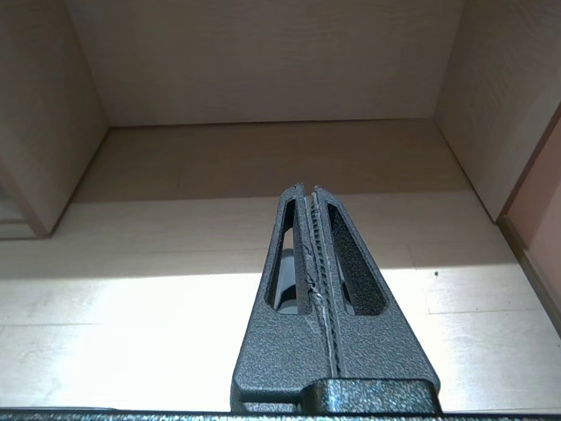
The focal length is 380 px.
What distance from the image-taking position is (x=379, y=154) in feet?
3.912

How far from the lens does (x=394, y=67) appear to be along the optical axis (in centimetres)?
120.4

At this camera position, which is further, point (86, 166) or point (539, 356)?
point (86, 166)

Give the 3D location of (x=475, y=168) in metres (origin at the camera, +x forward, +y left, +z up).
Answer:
(1.054, -0.548, 0.119)

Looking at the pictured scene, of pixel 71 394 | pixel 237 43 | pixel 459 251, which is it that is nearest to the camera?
pixel 71 394

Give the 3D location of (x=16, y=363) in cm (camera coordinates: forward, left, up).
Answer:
(74.9, 53.0, -30.8)

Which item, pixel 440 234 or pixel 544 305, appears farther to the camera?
pixel 440 234

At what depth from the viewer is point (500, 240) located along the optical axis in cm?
93.8

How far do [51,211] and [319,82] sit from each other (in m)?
0.879

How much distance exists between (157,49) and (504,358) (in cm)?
121.1

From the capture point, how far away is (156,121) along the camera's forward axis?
132.4 cm

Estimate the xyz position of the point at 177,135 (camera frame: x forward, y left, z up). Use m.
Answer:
(1.297, 0.354, 0.259)

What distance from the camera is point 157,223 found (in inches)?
39.91

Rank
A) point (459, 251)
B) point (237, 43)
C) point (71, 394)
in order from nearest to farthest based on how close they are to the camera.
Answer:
1. point (71, 394)
2. point (459, 251)
3. point (237, 43)

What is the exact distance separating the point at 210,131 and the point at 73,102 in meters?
0.421

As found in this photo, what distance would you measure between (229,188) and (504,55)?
2.565 feet

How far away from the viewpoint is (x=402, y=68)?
1.207 m

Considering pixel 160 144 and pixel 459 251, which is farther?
pixel 160 144

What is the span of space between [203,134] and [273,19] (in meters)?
0.428

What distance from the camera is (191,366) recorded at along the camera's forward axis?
739mm

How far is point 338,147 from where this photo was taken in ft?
4.012

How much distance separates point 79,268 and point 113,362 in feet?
0.924

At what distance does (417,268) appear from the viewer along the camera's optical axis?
34.96 inches
